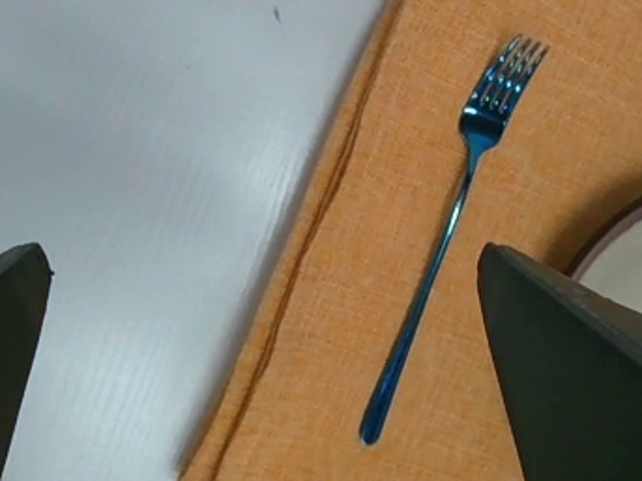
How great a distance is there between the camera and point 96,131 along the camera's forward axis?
33.4cm

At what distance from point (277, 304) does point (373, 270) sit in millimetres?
50

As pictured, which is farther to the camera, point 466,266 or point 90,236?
point 466,266

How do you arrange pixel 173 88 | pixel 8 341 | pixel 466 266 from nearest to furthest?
pixel 8 341
pixel 173 88
pixel 466 266

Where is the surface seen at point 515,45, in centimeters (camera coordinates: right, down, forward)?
(9.2, -9.3, 34.9)

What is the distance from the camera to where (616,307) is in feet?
0.358

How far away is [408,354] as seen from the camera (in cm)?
37.7

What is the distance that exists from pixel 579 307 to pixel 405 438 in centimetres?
28.8

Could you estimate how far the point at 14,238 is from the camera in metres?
0.335

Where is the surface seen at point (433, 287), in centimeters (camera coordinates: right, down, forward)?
(5.5, 2.3, 37.4)

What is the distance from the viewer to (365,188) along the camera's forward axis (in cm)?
35.0

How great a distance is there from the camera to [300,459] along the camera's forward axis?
1.206 feet

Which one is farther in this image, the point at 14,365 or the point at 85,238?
the point at 85,238

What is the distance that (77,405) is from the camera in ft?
1.161

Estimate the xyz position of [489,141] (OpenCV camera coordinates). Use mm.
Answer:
(82, -49, 363)

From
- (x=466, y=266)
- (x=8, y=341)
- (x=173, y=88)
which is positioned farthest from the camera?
(x=466, y=266)

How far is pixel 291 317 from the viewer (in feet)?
1.148

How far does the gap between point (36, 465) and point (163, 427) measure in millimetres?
63

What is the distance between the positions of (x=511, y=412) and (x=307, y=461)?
0.814ft

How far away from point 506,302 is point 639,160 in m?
0.285

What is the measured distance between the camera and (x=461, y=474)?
0.393 meters

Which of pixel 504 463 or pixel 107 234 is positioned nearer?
pixel 107 234

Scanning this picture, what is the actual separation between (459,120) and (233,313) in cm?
14.5
